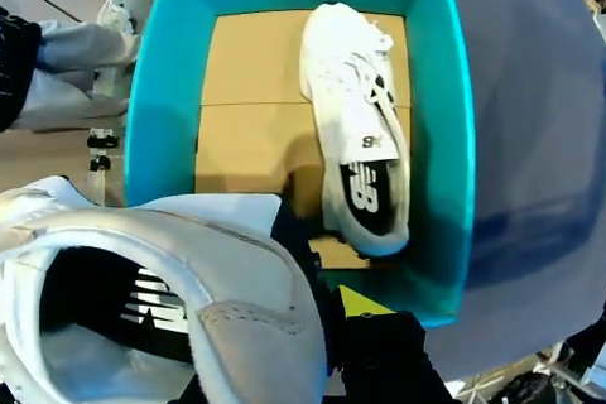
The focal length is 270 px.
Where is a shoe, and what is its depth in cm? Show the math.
Location: (346, 71)
Edge pixels: (318, 135), (398, 123)
Span in pixels = √((398 − 318)² + (135 − 123)²) = 81 px
Physical span ≈ 7.4 cm
Distance from the camera = focal length × physical span ÷ span in pixels = 270 × 7.4 ÷ 81 = 24.7 cm
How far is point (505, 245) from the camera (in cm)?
33.0
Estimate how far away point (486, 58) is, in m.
0.323
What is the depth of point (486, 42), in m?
0.322
